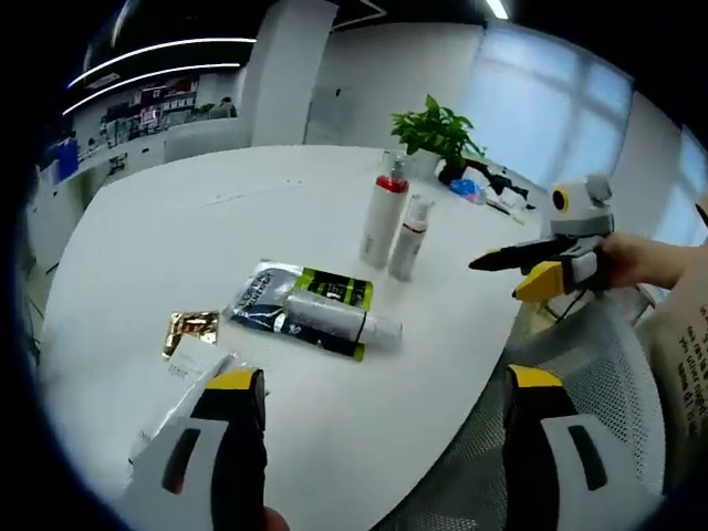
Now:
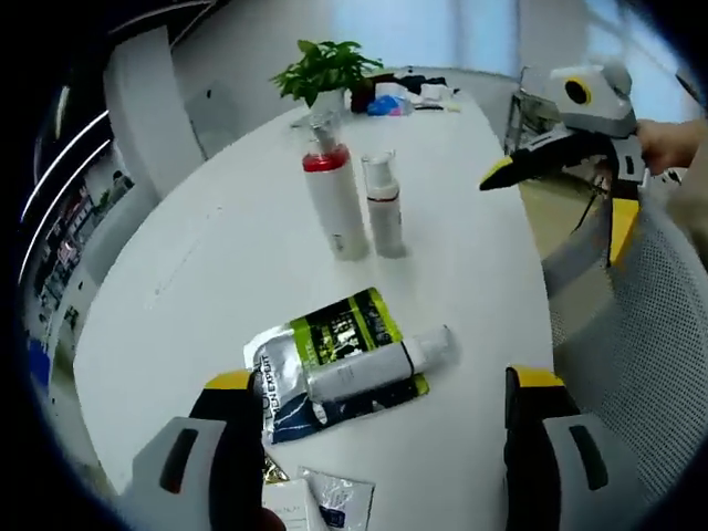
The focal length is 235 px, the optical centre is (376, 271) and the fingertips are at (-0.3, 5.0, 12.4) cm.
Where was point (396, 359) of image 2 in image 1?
[355, 316]
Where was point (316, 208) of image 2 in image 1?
[367, 212]
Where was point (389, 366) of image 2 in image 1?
[347, 317]
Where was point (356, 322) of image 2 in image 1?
[345, 294]
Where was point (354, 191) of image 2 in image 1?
[398, 216]
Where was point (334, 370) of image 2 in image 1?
[312, 297]
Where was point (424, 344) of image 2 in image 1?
[379, 324]
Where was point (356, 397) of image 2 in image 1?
[310, 329]
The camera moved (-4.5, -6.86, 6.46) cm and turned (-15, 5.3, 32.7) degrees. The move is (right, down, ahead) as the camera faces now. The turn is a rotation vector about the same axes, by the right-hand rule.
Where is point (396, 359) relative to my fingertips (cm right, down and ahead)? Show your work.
Match in image 1: (355, 316)
Lens distortion: small
With the camera's turn undone = (355, 316) rotated by (15, -5.3, -32.7) degrees = (345, 267)
Parallax in y = 267 - 359 = -92 px
Pixels from centre = 267 - 271 = -4 px
Depth = (focal length × move down - pixels from centre × move ahead) / parallax = (235 × (-6.86) - (-4) × 6.46) / (-92) = (-1612.1 - (-25.84)) / (-92) = -1586.26 / (-92) = 17.2 cm
Right of the camera ≈ 1.5 cm
Down from the camera ≈ 6.8 cm
Offset = (right, down, depth) - fingertips = (1.5, 6.8, 17.2) - (-0.3, 5.0, 12.4) = (1.8, 1.8, 4.8) cm
Between the fingers? no
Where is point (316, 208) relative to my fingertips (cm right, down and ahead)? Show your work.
Match in image 1: (367, 212)
Lens distortion: small
With the camera's turn undone = (367, 212) rotated by (15, -5.3, -32.7) degrees = (291, 166)
Parallax in y = 166 - 208 = -42 px
Pixels from centre = 166 - 271 = -105 px
Depth = (focal length × move down - pixels from centre × move ahead) / parallax = (235 × (-6.86) - (-105) × 6.46) / (-42) = (-1612.1 - (-678.3)) / (-42) = -933.8 / (-42) = 22.2 cm
Right of the camera ≈ -6.0 cm
Down from the camera ≈ -6.3 cm
Offset = (right, down, depth) - fingertips = (-6.0, -6.3, 22.2) - (-0.3, 5.0, 12.4) = (-5.7, -11.3, 9.8) cm
Between the fingers? no
